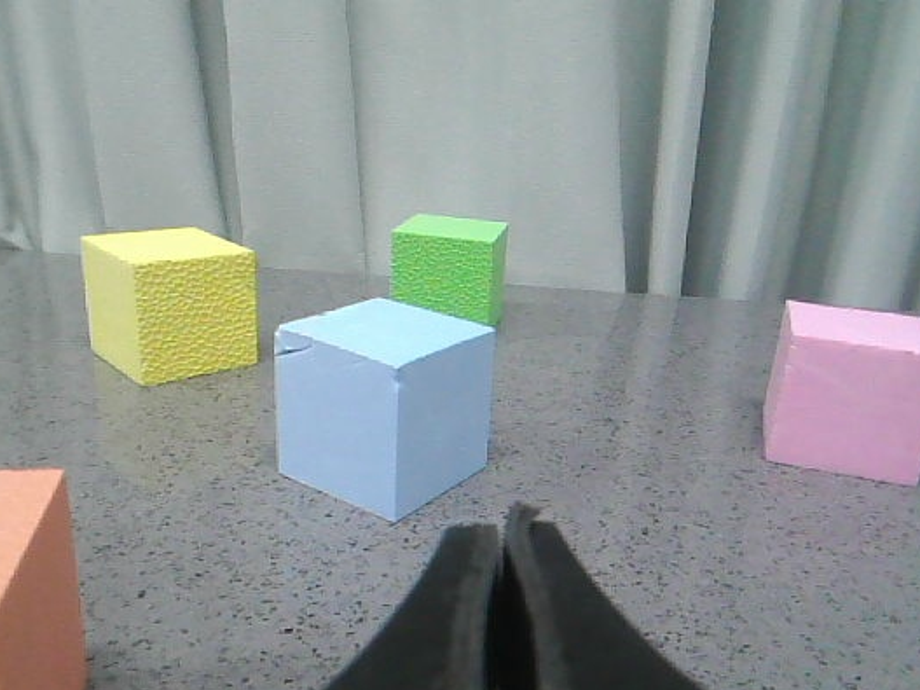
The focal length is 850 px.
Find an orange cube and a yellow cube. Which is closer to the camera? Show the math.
Orange cube: pixel (11, 612), depth ≈ 16.3 cm
Yellow cube: pixel (170, 292), depth ≈ 40.0 cm
Comparison: 16.3 < 40.0
Closer to the camera: orange cube
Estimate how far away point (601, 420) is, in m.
0.409
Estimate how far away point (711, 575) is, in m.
0.291
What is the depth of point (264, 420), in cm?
38.1
